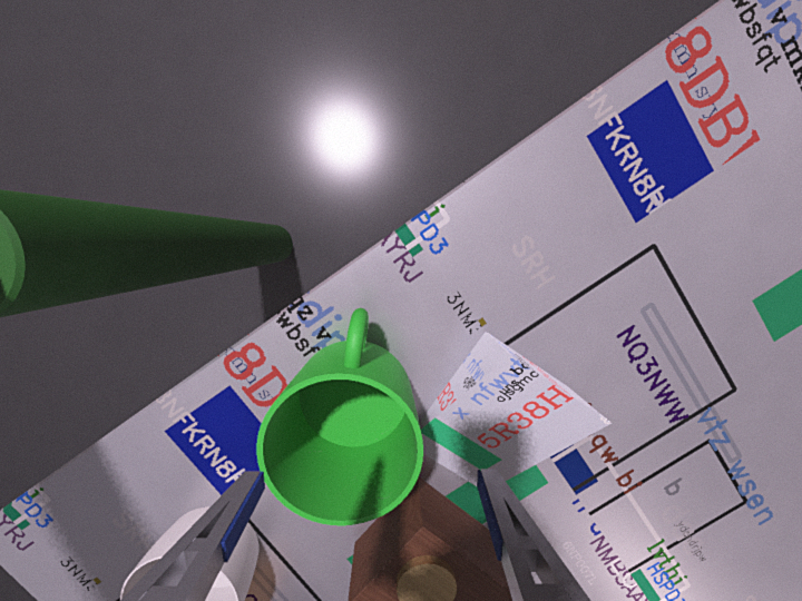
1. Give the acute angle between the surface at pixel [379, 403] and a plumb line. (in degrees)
90 deg
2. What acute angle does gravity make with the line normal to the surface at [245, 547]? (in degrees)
85 deg
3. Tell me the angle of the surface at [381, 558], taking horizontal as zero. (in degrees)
90 deg
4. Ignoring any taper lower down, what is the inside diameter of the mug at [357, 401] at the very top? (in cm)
8.5cm
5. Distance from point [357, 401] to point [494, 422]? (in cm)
9.9cm
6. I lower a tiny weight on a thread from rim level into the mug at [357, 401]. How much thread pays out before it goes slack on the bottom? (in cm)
7.2cm
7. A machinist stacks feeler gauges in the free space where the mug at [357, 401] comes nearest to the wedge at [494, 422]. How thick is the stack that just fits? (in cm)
1.0cm
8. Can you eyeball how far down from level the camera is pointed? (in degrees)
80 deg
